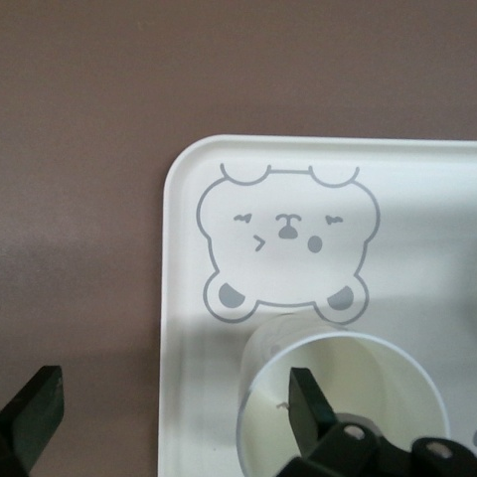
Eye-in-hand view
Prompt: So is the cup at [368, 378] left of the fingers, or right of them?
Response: Easy: right.

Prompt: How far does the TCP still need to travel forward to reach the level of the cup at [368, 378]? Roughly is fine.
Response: The cup at [368, 378] is 3 centimetres ahead.

